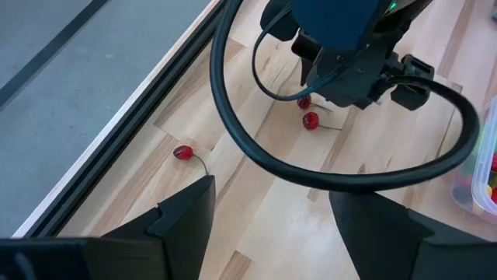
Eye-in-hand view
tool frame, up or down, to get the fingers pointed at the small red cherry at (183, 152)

down

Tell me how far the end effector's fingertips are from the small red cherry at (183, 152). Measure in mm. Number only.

219

